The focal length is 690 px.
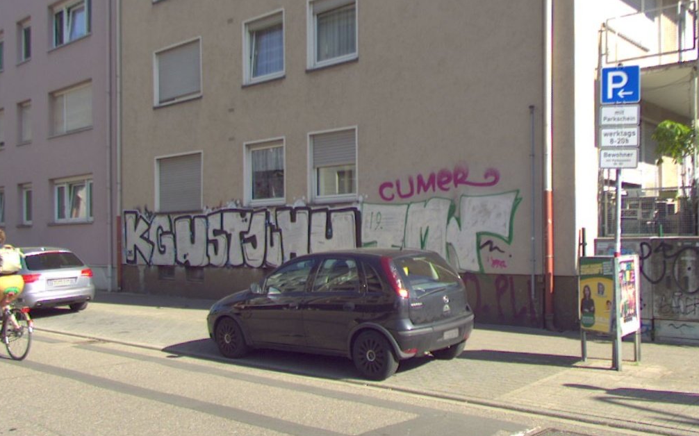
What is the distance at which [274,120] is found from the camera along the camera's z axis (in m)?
15.3

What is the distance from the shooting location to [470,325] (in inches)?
321

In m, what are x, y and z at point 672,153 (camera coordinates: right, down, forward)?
(5.18, -1.00, 11.13)

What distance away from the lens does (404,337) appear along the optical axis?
739cm

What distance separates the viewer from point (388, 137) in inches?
517

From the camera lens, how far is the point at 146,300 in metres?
17.4

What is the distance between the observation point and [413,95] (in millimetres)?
12750

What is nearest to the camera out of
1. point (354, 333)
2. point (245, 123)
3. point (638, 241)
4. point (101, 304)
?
point (354, 333)

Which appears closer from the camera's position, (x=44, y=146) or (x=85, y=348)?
(x=85, y=348)

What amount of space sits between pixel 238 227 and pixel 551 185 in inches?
305

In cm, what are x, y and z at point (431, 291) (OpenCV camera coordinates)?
(91, 79, 764)

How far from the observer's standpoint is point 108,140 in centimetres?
1979

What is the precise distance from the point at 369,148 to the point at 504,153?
2945 mm

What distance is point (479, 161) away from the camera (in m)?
11.8

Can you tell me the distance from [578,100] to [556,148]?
2.58 ft

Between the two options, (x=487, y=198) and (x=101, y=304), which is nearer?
(x=487, y=198)

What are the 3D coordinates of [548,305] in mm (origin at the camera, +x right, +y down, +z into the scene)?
(3147, 1346, 10916)

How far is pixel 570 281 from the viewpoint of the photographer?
10.7 metres

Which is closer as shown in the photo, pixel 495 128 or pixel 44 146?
pixel 495 128

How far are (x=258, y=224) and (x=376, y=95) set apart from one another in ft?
13.8

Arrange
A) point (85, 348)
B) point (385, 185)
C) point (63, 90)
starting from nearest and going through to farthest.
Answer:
point (85, 348) → point (385, 185) → point (63, 90)

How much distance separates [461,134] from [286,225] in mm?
4743

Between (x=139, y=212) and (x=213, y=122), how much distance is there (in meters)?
3.85
